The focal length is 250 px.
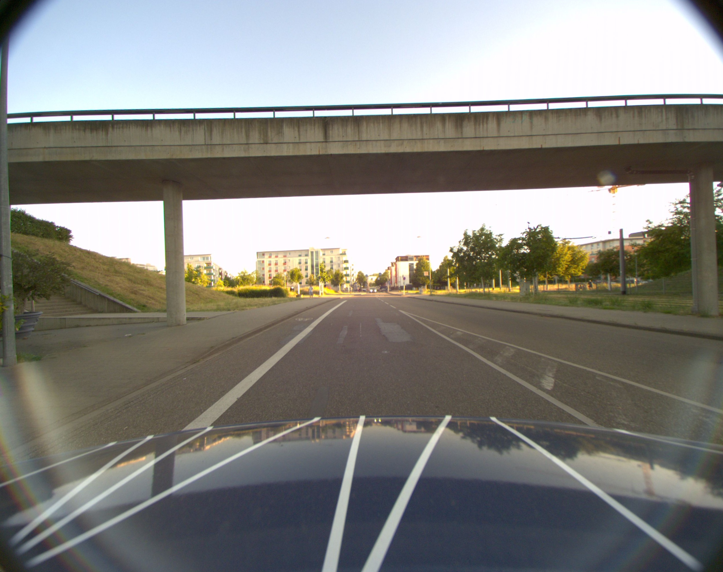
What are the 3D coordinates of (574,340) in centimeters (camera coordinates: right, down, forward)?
(608, 149, 730)

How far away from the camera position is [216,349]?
21.5ft

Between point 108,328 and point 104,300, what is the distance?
501cm

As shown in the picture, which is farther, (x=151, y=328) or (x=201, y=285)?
(x=201, y=285)

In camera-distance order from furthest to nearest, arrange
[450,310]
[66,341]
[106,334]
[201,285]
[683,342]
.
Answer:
[201,285] > [450,310] > [106,334] > [66,341] > [683,342]

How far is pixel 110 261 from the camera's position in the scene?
21.7 m

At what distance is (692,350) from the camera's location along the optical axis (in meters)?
6.05

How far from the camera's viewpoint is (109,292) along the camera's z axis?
15514 millimetres

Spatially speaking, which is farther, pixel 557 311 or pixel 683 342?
pixel 557 311

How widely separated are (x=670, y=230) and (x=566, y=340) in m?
25.2

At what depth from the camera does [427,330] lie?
9134 millimetres

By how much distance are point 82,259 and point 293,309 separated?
16510mm

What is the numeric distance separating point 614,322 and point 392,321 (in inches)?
339

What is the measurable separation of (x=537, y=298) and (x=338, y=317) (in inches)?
631

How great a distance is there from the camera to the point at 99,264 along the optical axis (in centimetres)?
1957

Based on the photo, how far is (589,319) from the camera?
10.7m

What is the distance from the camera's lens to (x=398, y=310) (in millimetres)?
16334

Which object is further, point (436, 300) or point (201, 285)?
point (201, 285)

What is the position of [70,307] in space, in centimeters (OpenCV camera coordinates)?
(-1575, 102, 1370)

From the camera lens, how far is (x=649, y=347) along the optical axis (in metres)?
6.48

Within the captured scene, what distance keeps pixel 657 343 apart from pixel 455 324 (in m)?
5.49

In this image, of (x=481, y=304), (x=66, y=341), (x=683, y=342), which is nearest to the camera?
(x=683, y=342)

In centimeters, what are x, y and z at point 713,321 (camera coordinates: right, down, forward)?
(1251, 115, 907)
